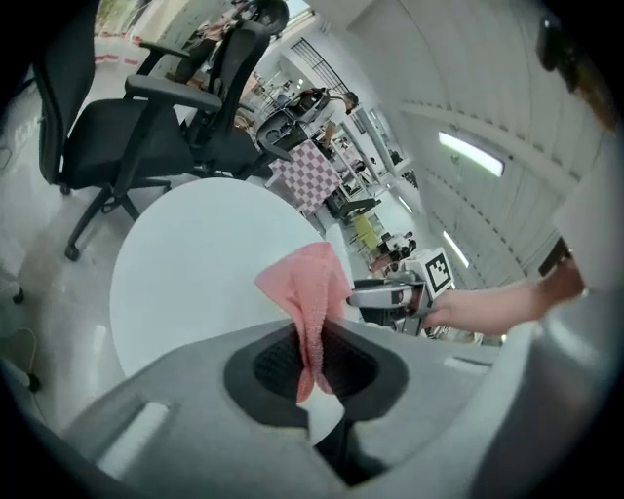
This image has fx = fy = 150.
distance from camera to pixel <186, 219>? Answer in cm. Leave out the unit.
15.2

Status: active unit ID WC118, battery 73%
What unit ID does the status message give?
The status message gives the unit ID as WC118.

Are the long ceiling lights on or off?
The ceiling lights are on.

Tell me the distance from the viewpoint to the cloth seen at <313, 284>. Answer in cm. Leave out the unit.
10.2

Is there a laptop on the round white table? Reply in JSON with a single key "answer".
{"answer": "no"}

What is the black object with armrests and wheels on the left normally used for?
It is an office chair, normally used for sitting at a desk or table.

